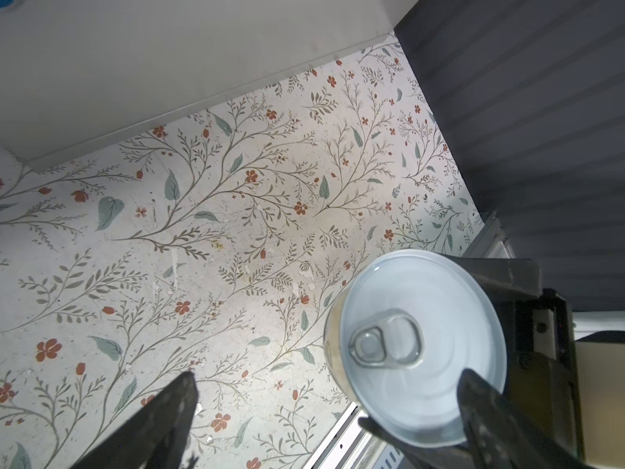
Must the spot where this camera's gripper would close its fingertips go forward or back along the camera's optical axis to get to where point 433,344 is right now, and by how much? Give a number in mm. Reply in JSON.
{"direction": "forward", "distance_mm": 20}

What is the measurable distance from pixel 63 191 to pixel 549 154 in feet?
2.348

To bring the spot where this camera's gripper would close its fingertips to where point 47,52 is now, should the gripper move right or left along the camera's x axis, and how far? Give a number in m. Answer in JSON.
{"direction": "left", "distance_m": 0.156}

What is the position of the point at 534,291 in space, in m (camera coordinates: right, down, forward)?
(0.118, 0.028, 0.133)

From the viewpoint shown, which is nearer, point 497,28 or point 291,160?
point 291,160

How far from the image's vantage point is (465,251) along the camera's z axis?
523 mm

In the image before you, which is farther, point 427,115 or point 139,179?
point 427,115

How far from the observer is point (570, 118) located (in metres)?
0.426

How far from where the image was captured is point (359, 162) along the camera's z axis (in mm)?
425

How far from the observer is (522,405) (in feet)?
0.405

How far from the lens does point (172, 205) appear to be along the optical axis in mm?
297

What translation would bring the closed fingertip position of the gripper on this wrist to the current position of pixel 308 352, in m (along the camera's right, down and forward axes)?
(-0.009, 0.094, 0.252)

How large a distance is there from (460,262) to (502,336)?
38mm

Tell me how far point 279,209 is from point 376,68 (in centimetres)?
31.9

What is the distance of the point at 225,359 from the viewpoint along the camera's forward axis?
301 mm

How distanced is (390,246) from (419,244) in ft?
0.231

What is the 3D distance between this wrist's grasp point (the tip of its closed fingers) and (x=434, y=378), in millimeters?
51

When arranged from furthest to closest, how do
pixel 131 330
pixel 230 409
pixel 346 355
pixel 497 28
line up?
pixel 497 28 → pixel 230 409 → pixel 131 330 → pixel 346 355

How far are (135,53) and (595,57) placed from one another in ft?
1.952

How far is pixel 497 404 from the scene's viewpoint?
2.87 inches

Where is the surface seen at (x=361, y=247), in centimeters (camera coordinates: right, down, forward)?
(7.7, 1.9, 40.6)

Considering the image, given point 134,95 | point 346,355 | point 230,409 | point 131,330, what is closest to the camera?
point 346,355

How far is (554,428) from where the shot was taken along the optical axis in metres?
0.111

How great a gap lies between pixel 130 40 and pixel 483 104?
0.582 metres

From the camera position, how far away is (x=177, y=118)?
307 mm

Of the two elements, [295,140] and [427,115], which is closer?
[295,140]

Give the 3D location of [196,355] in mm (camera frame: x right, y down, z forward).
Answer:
(-123, 120, 289)
